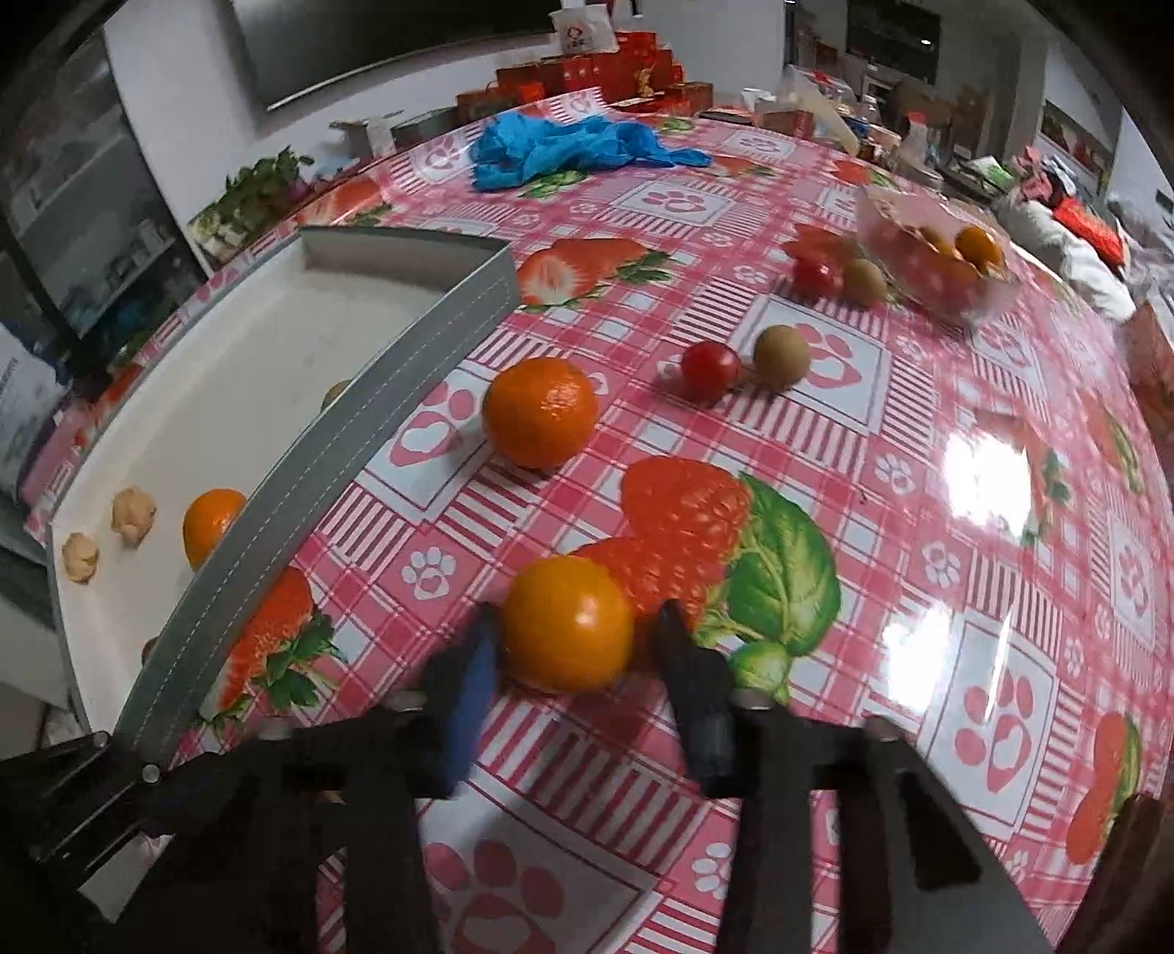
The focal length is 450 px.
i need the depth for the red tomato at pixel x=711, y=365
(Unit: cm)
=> 15.3 cm
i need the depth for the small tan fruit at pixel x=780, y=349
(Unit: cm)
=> 15.1 cm
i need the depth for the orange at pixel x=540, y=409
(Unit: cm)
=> 13.5 cm
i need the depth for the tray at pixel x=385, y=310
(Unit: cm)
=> 21.5 cm
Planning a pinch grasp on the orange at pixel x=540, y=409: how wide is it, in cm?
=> 3.7 cm
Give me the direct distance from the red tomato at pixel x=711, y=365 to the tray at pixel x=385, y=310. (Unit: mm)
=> 174 mm
